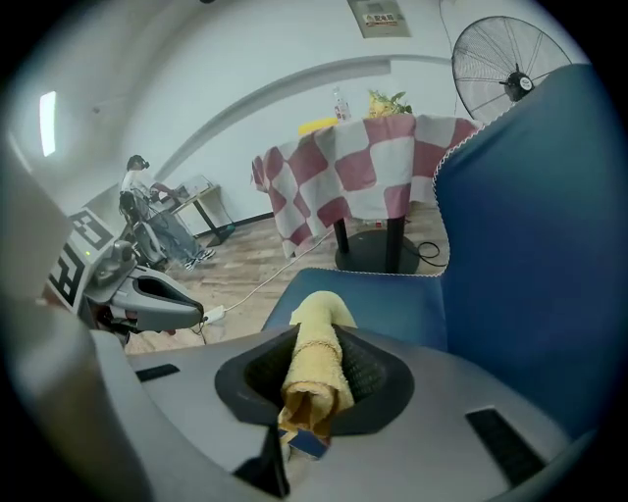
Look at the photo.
> Estimate how far the point at x=327, y=216 lies from the cloth seen at x=315, y=353 in the physical scene. Give it in cm. Return JSON.
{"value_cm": 30}
> the depth at the cloth seen at x=315, y=353? Give it in cm. Return JSON.
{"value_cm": 7}
> Tell me the distance from the viewpoint to the seat seen at x=402, y=299. Give it in cm. Return JSON.
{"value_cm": 28}
> Work out which of the point at x=317, y=172 and the point at x=404, y=173 is closer to the camera. Return JSON.
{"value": "point at x=404, y=173"}
> Estimate the true distance between the point at x=200, y=254 and the seat seen at x=402, y=299. Give it in cm. Return JSON.
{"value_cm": 218}
